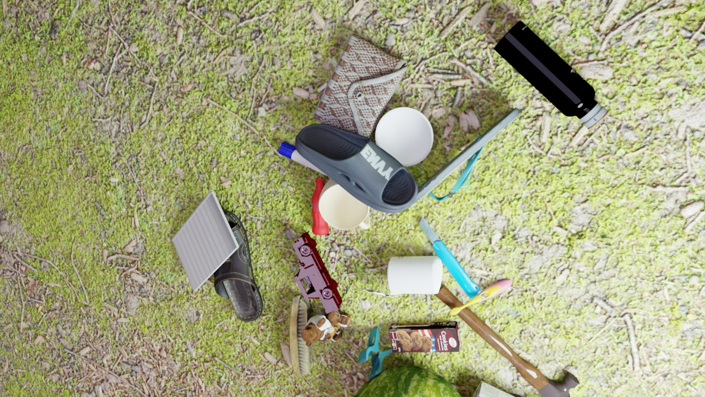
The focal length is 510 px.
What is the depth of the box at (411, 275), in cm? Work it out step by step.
Edge pixels: (387, 275), (442, 275)
True size parallel to the image plane ~ 11.1 cm
Size in the image = 442 - 387 = 55 px
Depth = focal length * true size / size in the image = 510 * 11.1 / 55 = 102.9 cm
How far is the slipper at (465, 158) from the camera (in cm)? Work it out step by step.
Edge pixels: (416, 196), (518, 110)
True size parallel to the image plane ~ 24.1 cm
Size in the image = sqrt((518 - 416)**2 + (196 - 110)**2) = 133 px
Depth = focal length * true size / size in the image = 510 * 24.1 / 133 = 92.4 cm
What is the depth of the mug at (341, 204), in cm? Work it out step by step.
Edge pixels: (320, 193), (368, 228)
True size parallel to the image plane ~ 11.6 cm
Size in the image = sqrt((368 - 320)**2 + (228 - 193)**2) = 59 px
Depth = focal length * true size / size in the image = 510 * 11.6 / 59 = 100.3 cm
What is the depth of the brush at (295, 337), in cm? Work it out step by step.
Edge pixels: (298, 295), (301, 375)
True size parallel to the image plane ~ 18.0 cm
Size in the image = sqrt((301 - 298)**2 + (375 - 295)**2) = 80 px
Depth = focal length * true size / size in the image = 510 * 18.0 / 80 = 114.8 cm
